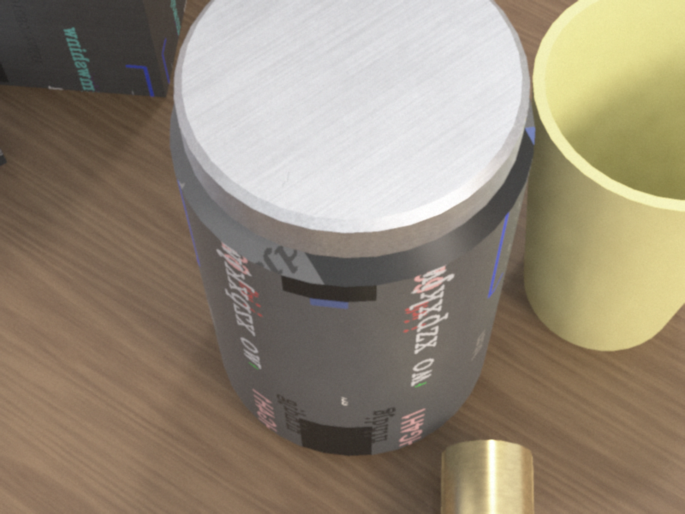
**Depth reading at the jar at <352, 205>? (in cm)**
roughly 24.5 cm

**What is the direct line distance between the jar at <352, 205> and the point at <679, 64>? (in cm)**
roughly 13.8 cm

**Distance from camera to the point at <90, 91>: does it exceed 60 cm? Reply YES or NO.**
NO

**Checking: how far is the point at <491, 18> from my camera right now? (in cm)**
roughly 26.9 cm

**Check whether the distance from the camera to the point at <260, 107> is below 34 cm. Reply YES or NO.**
YES

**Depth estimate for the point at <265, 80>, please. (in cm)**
roughly 26.1 cm

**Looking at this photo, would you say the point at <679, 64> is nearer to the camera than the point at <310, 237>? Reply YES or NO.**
NO

